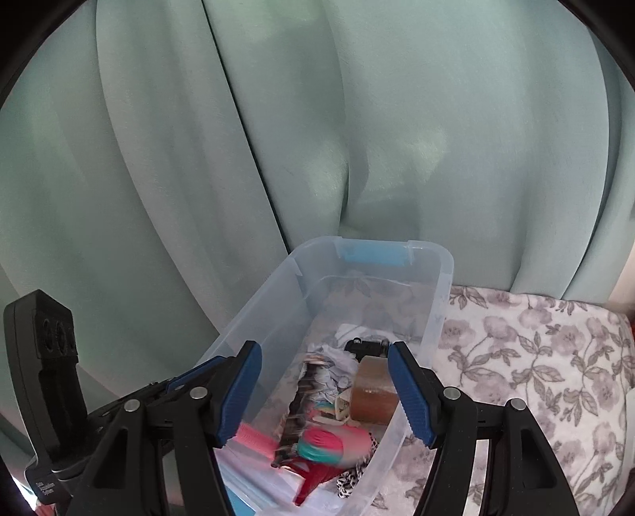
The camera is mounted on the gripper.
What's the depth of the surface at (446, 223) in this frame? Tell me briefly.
11.3 in, roughly.
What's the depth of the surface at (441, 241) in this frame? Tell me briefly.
12.4 in, roughly.
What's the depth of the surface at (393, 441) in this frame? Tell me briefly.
4.9 in, roughly.
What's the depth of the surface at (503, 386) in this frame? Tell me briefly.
9.2 in, roughly.
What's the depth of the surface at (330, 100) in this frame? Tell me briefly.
9.3 in, roughly.
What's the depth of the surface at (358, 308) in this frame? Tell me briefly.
15.6 in, roughly.
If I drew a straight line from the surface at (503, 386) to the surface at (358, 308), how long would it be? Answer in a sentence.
The distance is about 10.3 in.
